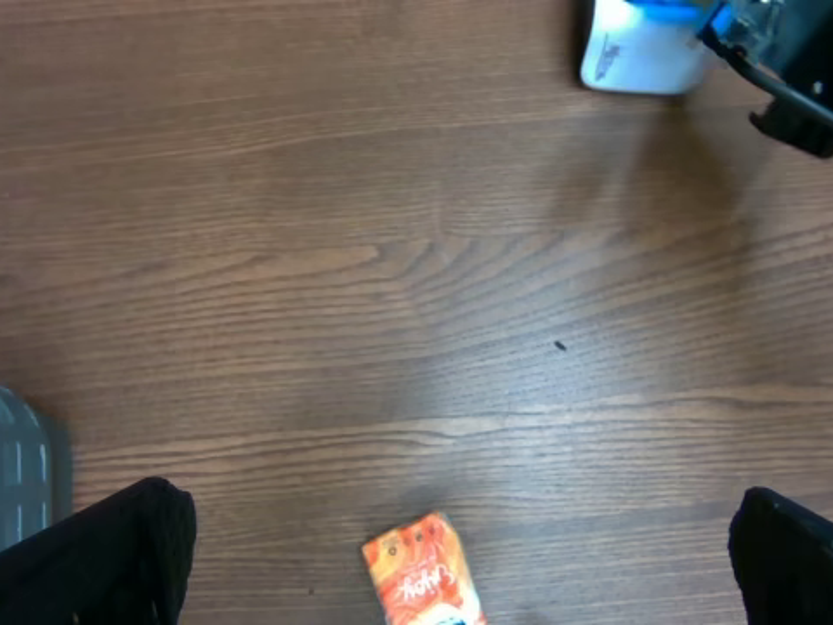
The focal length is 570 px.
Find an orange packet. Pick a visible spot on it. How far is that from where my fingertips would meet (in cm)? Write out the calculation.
Where the fingertips would meet: pixel (450, 514), depth ≈ 9.5 cm
Orange packet: pixel (415, 561), depth ≈ 32.1 cm
Forward = object depth - fingertip depth = 32.1 - 9.5 = 22.6 cm
Right of the fingertips ≈ -2.2 cm
Down from the fingertips ≈ 10.8 cm
Distance = √(forward² + right² + down²) = √(22.6² + (-2.2)² + 10.8²) = 25.1 cm
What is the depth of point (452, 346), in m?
0.380
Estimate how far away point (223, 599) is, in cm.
33.9
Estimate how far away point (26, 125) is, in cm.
41.2
